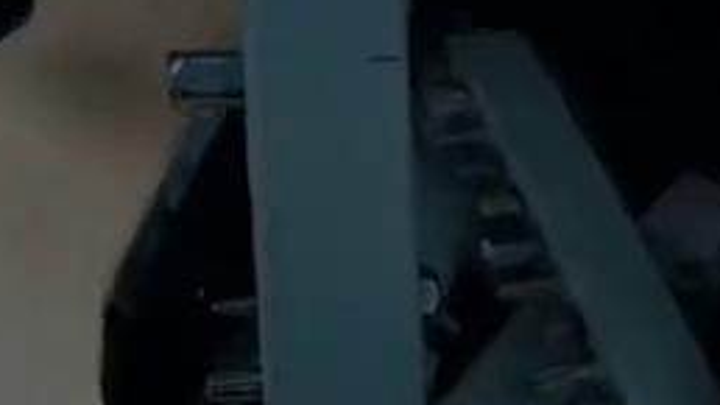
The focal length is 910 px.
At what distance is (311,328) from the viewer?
4.05 inches

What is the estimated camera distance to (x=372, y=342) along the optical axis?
10.3 cm

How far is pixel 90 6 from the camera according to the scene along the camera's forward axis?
24.8 cm

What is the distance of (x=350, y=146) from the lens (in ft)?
0.347

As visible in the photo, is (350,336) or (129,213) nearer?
(350,336)

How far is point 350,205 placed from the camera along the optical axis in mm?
105

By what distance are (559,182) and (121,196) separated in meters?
0.117

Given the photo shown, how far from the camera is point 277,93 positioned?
0.106m

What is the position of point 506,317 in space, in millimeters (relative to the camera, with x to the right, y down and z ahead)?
(26, 20, 156)

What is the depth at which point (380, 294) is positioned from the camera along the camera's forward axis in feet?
0.341

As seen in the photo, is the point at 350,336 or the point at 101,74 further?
the point at 101,74

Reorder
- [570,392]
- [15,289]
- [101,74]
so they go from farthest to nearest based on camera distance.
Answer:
[101,74] → [15,289] → [570,392]

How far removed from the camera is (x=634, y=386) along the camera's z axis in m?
0.140

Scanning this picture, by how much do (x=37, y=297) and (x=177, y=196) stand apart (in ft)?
0.288

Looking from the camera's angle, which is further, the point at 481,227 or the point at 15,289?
the point at 15,289

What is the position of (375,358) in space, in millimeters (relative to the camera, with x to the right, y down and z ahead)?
(2, 18, 103)

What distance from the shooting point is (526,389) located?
0.145 m

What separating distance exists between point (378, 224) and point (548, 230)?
0.057 m

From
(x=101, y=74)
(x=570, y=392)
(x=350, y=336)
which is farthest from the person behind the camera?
(x=101, y=74)

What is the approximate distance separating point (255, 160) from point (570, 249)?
67 mm

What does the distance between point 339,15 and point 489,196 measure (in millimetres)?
62

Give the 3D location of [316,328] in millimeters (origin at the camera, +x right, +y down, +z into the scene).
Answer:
(-5, 14, 103)
